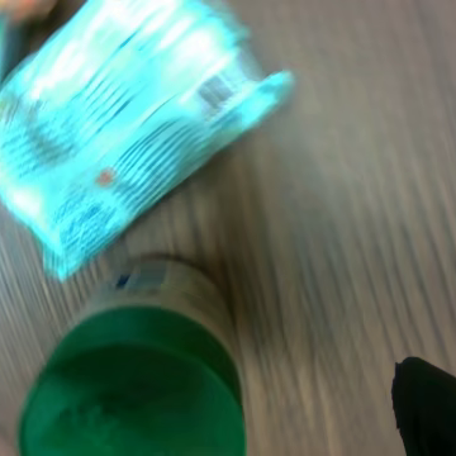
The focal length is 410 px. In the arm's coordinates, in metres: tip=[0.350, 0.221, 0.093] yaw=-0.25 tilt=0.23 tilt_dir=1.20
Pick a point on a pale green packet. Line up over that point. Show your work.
Pale green packet: at (141, 89)
Where the gripper would land: (195, 331)
Error right in the picture ~ -0.021 m
Error up in the picture ~ 0.073 m
Picture right, in the arm's axes = (cos(yaw), sin(yaw)) = (cos(-0.25), sin(-0.25)) = (0.969, -0.247)
Picture up, in the arm's axes = (-sin(yaw), cos(yaw)) = (0.247, 0.969)
Move = error right * picture right + error up * picture up = -0.021 * (0.969, -0.247) + 0.073 * (0.247, 0.969) = (-0.002, 0.076) m
Goal = tip + move = (0.350, 0.221) + (-0.002, 0.076) = (0.348, 0.297) m
Distance to move = sqrt((-0.002)**2 + 0.076**2) = 0.076 m
Lined up before moving (within 0.02 m)? 0.076 >= 0.02, so no
